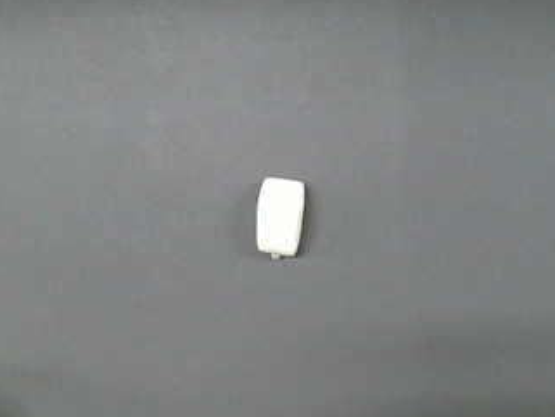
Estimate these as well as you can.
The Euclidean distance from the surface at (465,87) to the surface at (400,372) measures 9.8 in.
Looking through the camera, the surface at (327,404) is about 22.9 in away.
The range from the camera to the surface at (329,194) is 22.6 in.
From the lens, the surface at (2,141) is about 23.4 in away.
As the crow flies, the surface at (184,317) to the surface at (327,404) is 5.8 in.
